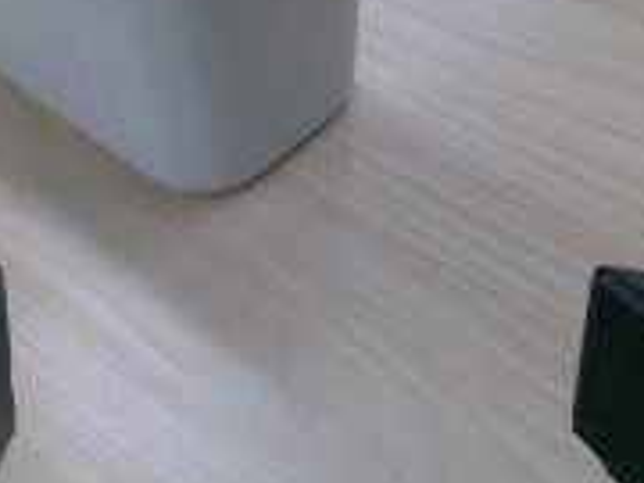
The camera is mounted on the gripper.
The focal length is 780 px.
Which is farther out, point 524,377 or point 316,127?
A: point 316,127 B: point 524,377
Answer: A
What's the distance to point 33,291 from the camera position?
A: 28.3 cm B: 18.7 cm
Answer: B
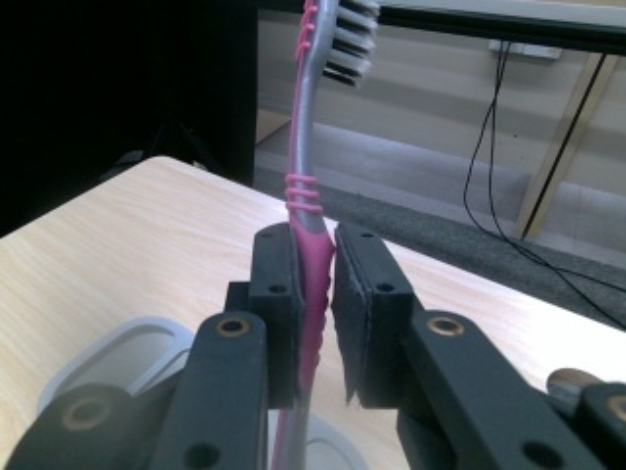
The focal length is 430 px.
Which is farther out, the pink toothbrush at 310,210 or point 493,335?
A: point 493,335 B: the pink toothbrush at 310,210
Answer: A
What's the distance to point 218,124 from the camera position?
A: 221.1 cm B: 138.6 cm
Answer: B
